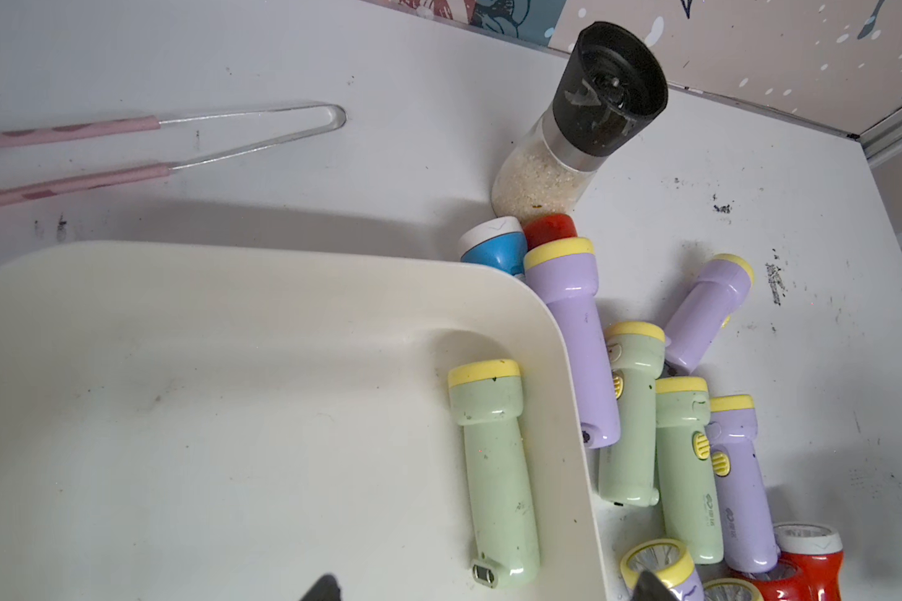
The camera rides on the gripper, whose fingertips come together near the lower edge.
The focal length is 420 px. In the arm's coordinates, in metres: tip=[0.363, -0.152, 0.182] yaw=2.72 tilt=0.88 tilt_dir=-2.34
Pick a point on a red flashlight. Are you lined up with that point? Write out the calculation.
Red flashlight: pixel (810, 543)
Going straight down, the gripper lands at: (377, 542)
Gap right in the picture ≈ 0.311 m
Gap up in the picture ≈ -0.009 m
Picture right, in the arm's axes = (cos(yaw), sin(yaw)) = (cos(2.72), sin(2.72)) = (-0.912, 0.409)
Picture up, in the arm's axes = (-sin(yaw), cos(yaw)) = (-0.409, -0.912)
Move = gap right × picture right + gap up × picture up = 0.311 × (-0.912, 0.409) + (-0.009) × (-0.409, -0.912) = (-0.280, 0.135) m
Target = tip + move = (0.363, -0.152) + (-0.280, 0.135) = (0.083, -0.017) m
Length of the move = √((-0.280)² + 0.135²) = 0.311 m
Lined up (within 0.02 m)? 0.311 ≥ 0.02, so no
